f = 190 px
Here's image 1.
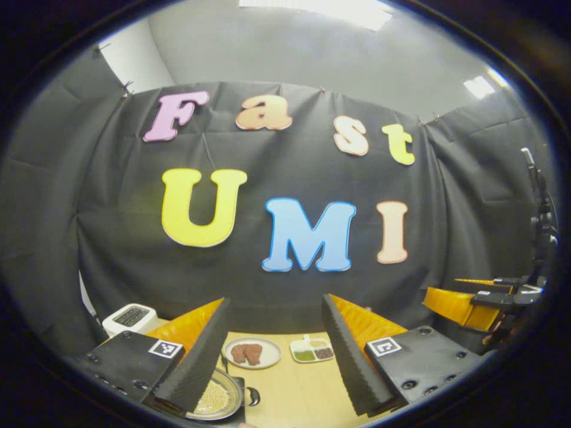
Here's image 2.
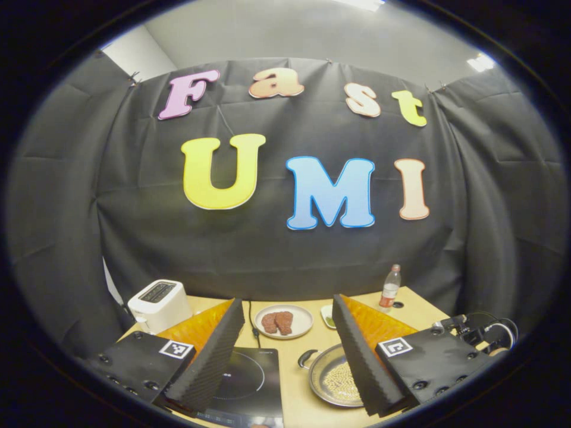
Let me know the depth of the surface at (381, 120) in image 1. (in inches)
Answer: 34.9 inches
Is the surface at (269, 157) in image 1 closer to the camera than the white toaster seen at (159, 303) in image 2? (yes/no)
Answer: No
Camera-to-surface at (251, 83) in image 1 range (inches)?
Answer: 31.9 inches
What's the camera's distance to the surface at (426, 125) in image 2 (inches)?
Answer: 29.3 inches
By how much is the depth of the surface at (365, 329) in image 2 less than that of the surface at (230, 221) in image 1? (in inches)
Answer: 24.5 inches
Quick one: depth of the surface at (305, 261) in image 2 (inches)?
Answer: 30.3 inches
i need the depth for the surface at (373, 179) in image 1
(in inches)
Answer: 32.4 inches
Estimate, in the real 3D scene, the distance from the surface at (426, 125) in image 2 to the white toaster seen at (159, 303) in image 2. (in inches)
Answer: 59.9 inches
